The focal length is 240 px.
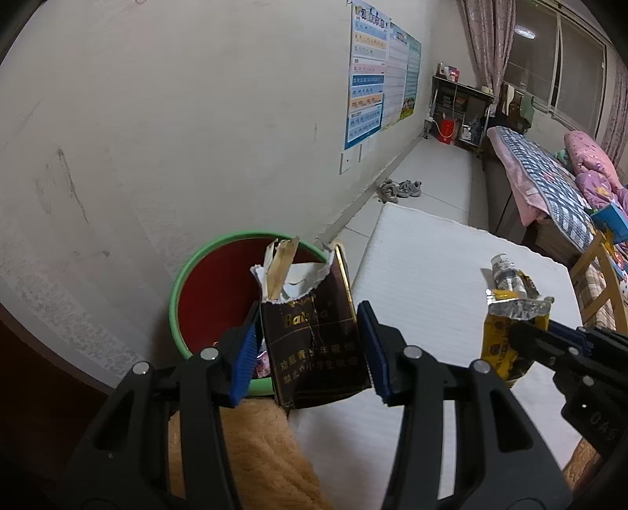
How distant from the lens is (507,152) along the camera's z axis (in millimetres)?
1032

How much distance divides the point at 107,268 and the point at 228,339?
36.2 cm

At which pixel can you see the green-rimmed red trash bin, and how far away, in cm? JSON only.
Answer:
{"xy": [196, 275], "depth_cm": 33.3}

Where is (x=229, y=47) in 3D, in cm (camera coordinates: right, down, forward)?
(-14.5, -34.9, 29.6)

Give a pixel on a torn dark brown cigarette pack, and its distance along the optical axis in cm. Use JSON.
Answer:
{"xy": [314, 337], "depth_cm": 11.0}

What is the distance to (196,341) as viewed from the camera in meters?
0.320

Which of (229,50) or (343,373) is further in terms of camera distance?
(229,50)

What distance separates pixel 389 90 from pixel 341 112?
20.56 inches

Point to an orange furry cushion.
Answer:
(251,451)

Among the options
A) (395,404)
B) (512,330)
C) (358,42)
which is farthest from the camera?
(358,42)

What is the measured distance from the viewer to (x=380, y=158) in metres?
1.241

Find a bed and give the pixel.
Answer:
[550,188]

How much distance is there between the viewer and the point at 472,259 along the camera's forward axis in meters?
0.381

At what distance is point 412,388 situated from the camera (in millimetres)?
62

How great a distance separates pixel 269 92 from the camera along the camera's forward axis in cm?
43.0

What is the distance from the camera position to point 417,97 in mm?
1518

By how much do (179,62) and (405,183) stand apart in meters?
1.288

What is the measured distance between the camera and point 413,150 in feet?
6.277

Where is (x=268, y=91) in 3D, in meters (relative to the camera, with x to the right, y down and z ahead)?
(-0.093, -0.327, 0.427)

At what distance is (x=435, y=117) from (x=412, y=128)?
835 mm

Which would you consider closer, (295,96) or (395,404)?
(395,404)
